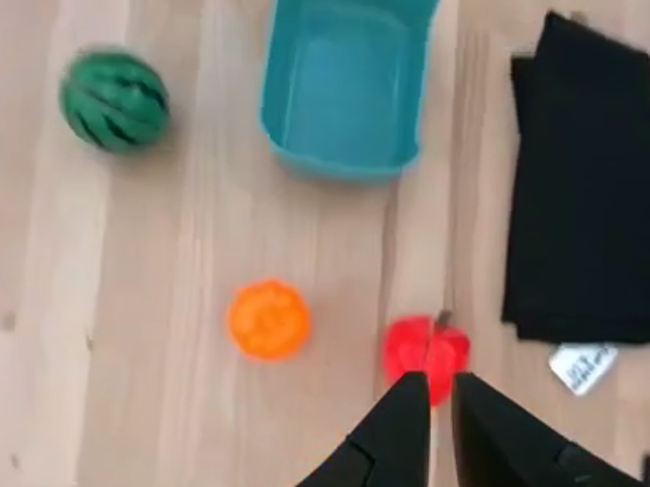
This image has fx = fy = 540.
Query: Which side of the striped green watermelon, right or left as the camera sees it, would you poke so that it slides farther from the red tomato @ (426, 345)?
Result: Right.
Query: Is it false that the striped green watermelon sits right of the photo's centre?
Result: Yes.
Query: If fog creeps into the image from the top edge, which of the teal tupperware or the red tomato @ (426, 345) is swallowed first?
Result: The teal tupperware.
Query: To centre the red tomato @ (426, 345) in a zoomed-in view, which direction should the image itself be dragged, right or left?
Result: Left.
